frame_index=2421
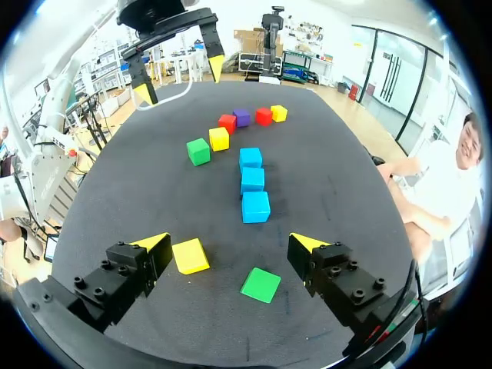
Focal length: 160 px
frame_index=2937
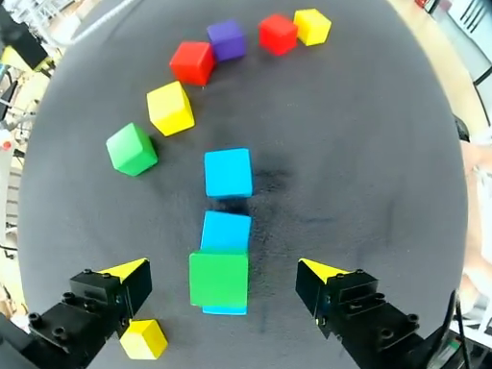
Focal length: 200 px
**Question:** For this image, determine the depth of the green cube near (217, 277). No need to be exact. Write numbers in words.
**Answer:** nine centimetres

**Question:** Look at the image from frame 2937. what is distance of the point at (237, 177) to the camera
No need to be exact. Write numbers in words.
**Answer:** thirteen centimetres

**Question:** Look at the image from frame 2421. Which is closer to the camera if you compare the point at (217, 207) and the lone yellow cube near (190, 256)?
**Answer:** the lone yellow cube near (190, 256)

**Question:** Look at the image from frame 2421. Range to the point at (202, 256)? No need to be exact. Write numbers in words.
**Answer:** fifteen centimetres

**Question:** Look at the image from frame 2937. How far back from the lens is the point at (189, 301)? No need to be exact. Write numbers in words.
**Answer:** fourteen centimetres

